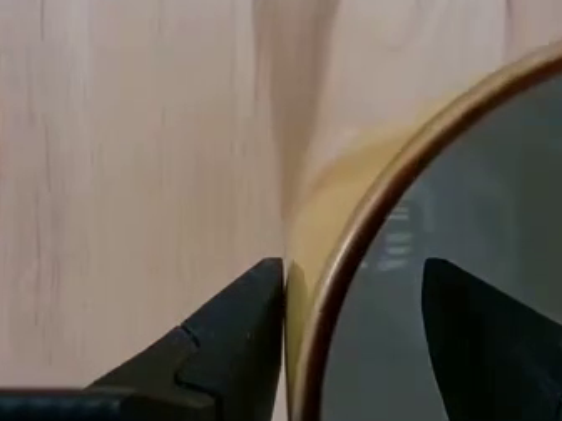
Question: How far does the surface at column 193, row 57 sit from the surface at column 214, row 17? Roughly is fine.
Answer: 14 millimeters.

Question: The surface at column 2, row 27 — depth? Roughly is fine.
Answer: 166 millimeters.

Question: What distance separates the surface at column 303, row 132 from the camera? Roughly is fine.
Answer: 174 millimeters.

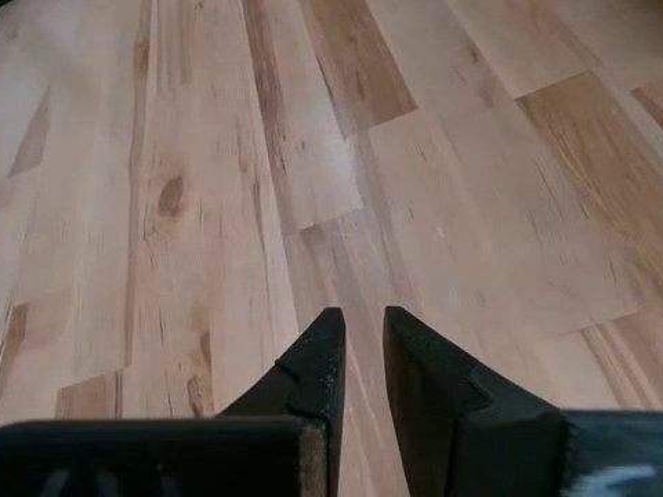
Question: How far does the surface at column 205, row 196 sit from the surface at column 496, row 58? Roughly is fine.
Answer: 180 millimeters.

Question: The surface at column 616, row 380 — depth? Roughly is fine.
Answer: 152 millimeters.

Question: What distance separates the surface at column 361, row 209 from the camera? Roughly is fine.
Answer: 222 millimeters.

